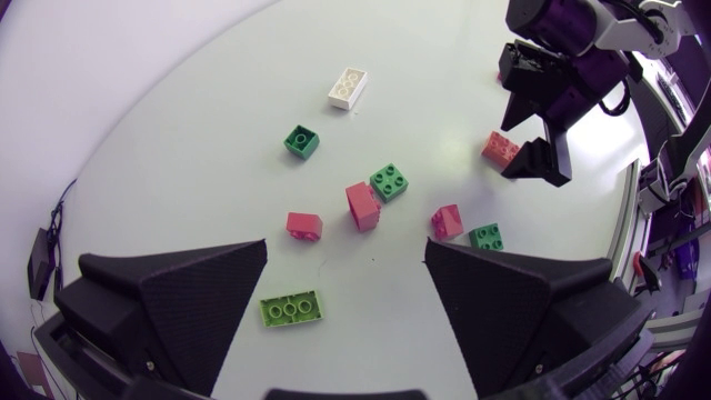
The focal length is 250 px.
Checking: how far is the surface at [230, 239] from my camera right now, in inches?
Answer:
11
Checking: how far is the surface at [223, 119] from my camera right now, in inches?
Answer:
14
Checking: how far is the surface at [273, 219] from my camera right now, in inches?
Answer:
11
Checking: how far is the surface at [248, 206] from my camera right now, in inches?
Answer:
12
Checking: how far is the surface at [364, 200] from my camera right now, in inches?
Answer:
9
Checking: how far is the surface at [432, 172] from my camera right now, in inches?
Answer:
12
